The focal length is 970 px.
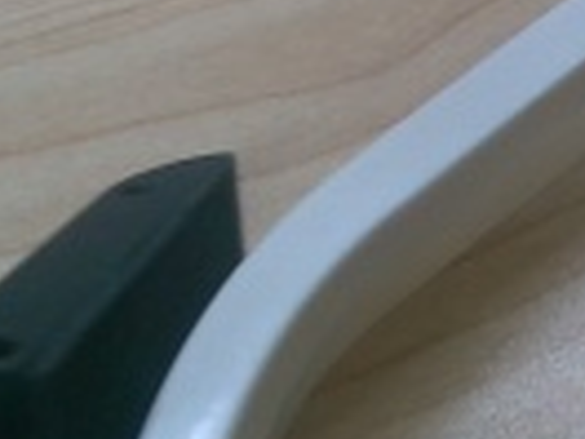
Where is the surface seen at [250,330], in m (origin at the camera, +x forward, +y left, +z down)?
(0.069, 0.002, 0.008)

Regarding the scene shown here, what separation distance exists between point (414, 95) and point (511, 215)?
20 mm

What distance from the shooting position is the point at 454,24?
0.391 ft

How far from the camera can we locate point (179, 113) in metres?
0.12

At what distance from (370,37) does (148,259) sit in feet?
0.18

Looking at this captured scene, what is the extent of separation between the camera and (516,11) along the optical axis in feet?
0.39

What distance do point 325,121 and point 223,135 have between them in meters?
0.01

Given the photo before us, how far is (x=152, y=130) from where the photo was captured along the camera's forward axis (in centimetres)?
12.2

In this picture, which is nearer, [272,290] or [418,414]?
[272,290]

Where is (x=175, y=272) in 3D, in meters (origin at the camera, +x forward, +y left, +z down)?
(0.082, 0.009, 0.004)

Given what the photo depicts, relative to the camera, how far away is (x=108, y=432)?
2.86 inches

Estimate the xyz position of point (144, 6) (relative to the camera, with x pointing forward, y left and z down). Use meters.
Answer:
(0.130, 0.018, -0.027)

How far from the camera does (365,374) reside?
4.10 inches

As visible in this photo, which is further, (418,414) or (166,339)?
(418,414)

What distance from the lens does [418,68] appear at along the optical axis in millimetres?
118

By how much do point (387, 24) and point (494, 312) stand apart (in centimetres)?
4.0

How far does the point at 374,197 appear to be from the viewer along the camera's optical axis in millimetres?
74

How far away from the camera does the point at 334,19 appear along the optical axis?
0.12m

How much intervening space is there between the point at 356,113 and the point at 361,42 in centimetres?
1.0

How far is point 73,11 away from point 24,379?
77 mm
